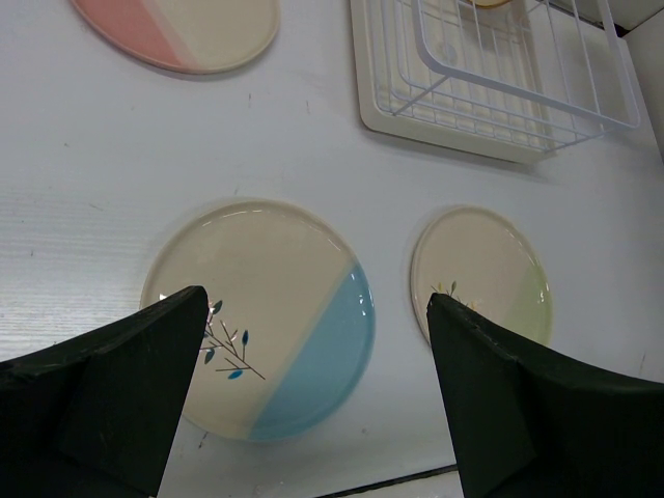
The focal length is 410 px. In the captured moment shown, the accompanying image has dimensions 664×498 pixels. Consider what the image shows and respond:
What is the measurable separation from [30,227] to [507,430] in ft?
1.131

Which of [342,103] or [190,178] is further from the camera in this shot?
[342,103]

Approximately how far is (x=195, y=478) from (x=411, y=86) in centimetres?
45.6

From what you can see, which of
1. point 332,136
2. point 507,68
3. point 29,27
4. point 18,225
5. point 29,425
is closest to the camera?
point 29,425

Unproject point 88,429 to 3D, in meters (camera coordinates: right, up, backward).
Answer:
(-0.048, -0.034, -0.079)

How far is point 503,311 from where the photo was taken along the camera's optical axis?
0.477m

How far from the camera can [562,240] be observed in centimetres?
56.5

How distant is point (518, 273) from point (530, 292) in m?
0.028

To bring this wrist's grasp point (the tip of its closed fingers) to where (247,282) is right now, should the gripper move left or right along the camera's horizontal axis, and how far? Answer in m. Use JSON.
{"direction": "left", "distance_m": 0.068}

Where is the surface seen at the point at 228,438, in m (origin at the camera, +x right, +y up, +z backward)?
(-0.081, -0.146, -0.319)

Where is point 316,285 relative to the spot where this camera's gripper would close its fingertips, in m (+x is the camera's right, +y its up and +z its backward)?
(-0.008, -0.014, -0.235)

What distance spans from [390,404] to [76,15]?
1.489ft

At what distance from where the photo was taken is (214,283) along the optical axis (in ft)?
1.131

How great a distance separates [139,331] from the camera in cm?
9.9

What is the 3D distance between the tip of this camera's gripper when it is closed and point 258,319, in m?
0.215

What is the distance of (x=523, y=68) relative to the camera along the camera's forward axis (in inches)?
23.28

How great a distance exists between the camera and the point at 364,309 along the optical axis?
398 millimetres

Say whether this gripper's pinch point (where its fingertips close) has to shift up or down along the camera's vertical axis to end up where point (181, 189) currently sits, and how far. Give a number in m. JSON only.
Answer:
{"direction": "up", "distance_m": 0.072}

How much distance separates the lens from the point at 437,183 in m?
0.490

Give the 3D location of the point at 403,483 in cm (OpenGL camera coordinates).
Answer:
(6.6, -21.4, -37.4)

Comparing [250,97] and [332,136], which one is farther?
[332,136]

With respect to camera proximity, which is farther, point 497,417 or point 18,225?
point 18,225

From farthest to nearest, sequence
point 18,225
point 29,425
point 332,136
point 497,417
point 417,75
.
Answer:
1. point 417,75
2. point 332,136
3. point 18,225
4. point 497,417
5. point 29,425

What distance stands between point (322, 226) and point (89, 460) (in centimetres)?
33.2

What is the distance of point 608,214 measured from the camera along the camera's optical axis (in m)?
0.631

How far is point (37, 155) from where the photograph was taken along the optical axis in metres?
0.314

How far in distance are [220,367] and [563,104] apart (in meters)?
0.403
